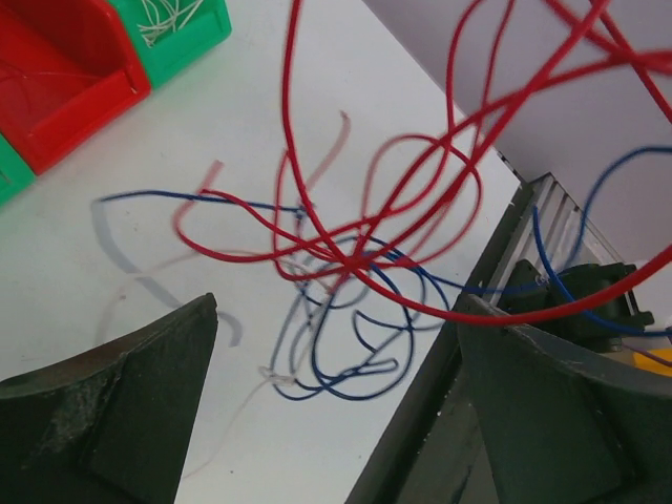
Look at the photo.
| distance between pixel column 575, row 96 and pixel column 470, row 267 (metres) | 0.315 |
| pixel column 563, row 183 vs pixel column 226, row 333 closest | pixel column 226, row 333 |
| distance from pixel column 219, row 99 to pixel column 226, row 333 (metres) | 0.239 |
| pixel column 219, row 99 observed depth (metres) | 0.411 |
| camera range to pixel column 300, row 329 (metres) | 0.369 |
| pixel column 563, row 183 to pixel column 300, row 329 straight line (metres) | 0.545 |
